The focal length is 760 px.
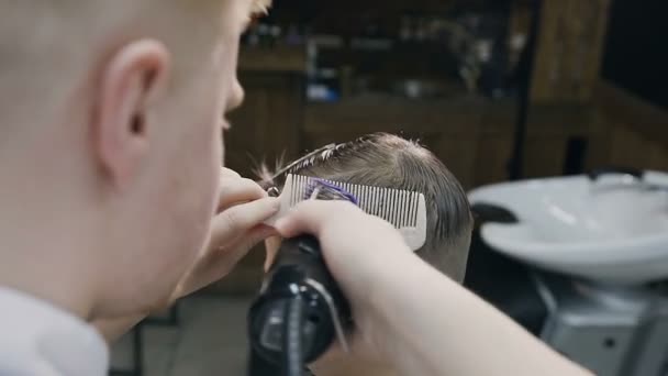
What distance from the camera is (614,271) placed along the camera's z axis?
1.50m

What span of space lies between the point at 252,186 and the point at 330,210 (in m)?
0.14

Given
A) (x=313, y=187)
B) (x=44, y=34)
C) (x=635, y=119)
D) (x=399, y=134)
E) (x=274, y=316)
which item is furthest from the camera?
(x=635, y=119)

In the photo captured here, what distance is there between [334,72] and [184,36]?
2353 millimetres

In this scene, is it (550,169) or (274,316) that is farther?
(550,169)

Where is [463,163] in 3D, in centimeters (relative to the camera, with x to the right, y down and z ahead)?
(46, -9, 272)

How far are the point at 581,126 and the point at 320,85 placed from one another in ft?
3.16

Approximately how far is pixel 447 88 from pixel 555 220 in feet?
3.81

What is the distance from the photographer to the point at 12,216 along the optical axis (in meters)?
0.41

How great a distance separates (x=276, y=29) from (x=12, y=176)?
7.48ft

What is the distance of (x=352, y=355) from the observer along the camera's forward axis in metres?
0.80

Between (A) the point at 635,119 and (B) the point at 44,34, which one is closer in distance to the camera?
(B) the point at 44,34

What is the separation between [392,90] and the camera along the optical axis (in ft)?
9.14

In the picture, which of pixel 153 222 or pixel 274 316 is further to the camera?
pixel 274 316

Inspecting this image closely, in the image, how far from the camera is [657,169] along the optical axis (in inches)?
92.1

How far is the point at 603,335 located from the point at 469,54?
143cm

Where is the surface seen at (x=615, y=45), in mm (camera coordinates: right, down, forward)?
(969, -489, 2609)

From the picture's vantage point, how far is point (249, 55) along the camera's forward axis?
98.5 inches

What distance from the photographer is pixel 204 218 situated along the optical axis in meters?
0.50

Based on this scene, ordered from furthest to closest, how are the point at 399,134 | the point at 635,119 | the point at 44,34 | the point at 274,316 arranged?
the point at 635,119 → the point at 399,134 → the point at 274,316 → the point at 44,34

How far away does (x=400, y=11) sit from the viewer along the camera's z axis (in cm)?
270

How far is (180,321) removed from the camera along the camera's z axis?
264 centimetres

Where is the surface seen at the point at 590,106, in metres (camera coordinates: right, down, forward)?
(0.94, -0.30, 2.77)
